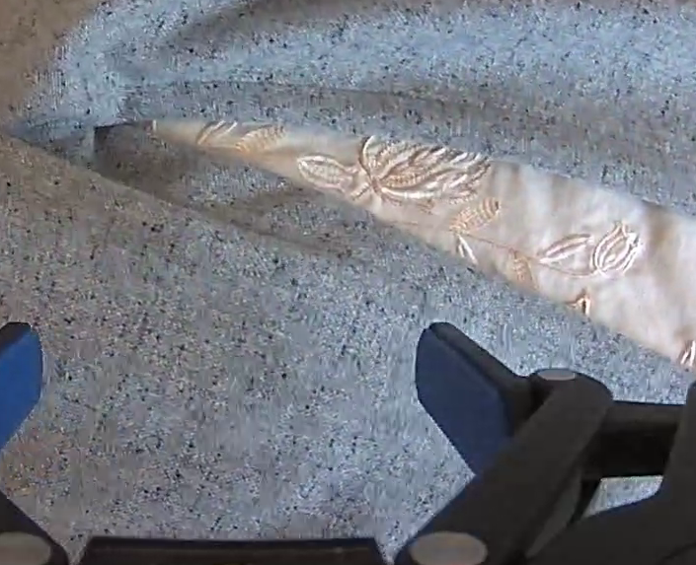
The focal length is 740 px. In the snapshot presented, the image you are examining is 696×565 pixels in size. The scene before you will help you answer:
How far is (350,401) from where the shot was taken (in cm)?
23.4

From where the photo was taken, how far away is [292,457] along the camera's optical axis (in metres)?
0.227

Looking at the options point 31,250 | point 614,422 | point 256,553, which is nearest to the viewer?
point 256,553

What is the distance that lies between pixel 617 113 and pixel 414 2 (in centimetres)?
8.7

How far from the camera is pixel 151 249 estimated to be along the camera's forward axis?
0.739 feet

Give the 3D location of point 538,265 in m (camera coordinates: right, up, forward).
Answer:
(0.067, 0.005, 0.253)

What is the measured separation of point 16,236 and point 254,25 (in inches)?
4.12

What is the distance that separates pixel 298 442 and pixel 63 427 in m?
0.074

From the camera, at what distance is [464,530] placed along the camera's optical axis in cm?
7.1

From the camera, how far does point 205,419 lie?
224mm

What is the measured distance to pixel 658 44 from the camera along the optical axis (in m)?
0.245

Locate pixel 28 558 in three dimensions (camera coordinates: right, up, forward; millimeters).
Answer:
(-28, -27, 60)

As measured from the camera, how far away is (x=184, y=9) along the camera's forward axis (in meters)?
0.225

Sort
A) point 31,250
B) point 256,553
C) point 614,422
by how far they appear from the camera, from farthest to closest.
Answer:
1. point 31,250
2. point 614,422
3. point 256,553

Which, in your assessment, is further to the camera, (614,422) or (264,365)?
(264,365)

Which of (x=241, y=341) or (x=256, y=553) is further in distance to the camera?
(x=241, y=341)

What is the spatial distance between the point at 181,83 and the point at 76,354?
98 millimetres

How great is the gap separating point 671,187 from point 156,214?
0.183 meters

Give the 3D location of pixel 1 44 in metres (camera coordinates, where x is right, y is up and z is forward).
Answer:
(-0.113, 0.076, 0.212)

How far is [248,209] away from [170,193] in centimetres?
2.7

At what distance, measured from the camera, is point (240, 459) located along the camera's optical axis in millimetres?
224

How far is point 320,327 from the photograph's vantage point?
0.776 feet

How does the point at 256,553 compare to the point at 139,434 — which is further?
the point at 139,434
